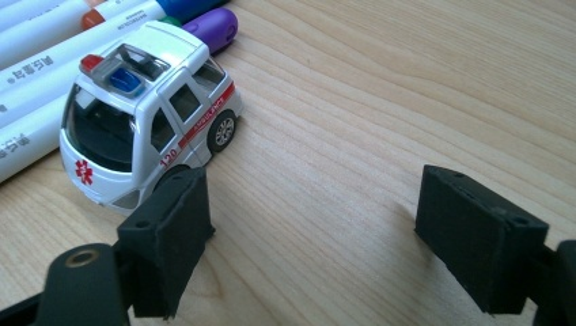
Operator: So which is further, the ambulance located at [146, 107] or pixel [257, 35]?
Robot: pixel [257, 35]
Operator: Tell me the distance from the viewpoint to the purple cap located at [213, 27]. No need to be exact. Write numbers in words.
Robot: fourteen centimetres
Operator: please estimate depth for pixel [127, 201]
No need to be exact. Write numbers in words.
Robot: nine centimetres
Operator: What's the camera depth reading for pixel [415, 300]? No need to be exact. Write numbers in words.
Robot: nine centimetres
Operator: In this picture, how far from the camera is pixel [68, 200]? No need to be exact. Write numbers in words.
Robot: eleven centimetres
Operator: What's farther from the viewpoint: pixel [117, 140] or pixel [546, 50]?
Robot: pixel [546, 50]
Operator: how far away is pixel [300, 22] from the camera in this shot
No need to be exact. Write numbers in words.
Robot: sixteen centimetres
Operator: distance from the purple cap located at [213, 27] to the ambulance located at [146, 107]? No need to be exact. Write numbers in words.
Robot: seven centimetres
